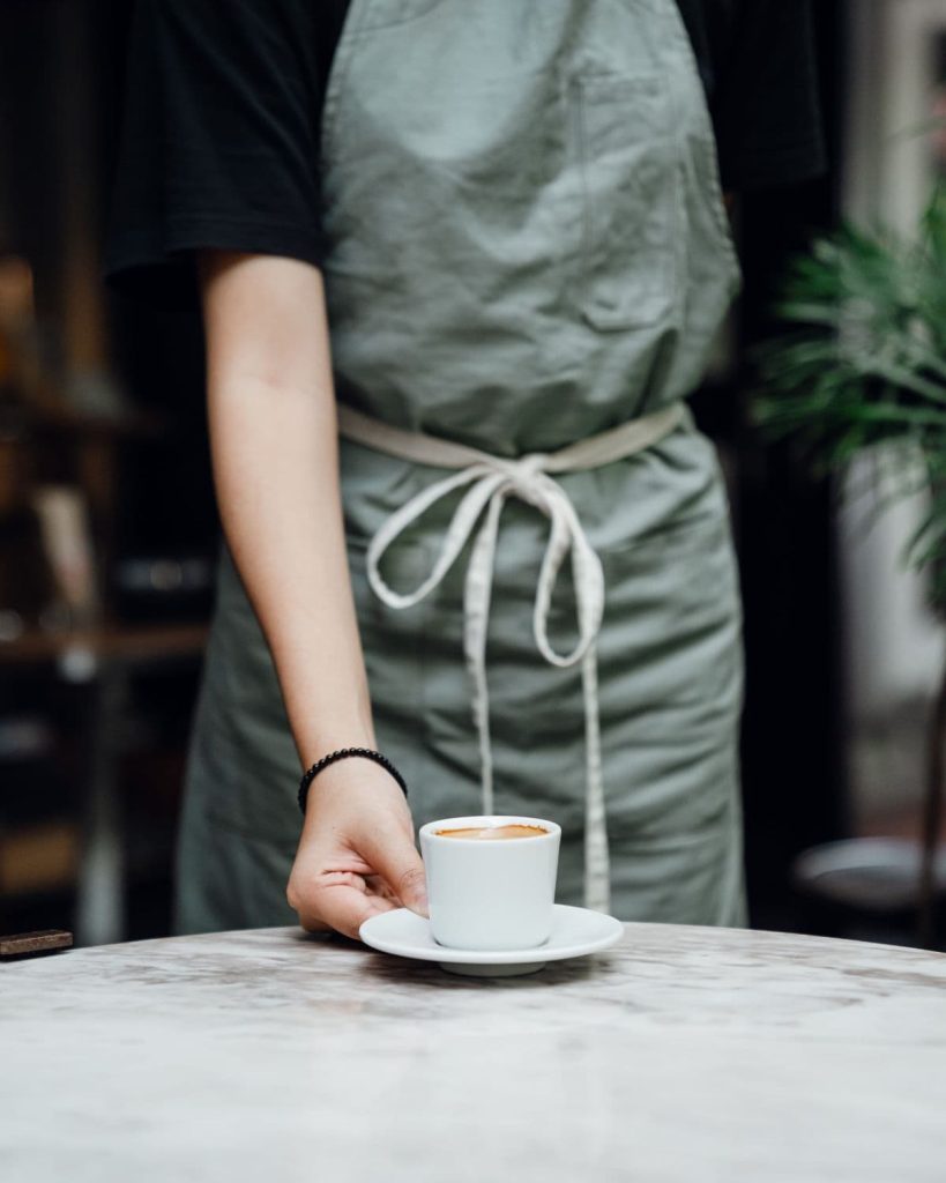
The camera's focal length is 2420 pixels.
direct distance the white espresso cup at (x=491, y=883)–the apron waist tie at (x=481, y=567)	40 cm.
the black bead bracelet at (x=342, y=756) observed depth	125 cm.
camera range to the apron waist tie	147 cm.
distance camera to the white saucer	108 cm.
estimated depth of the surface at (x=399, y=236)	145 cm.
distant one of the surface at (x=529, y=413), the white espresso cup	The surface at (x=529, y=413).
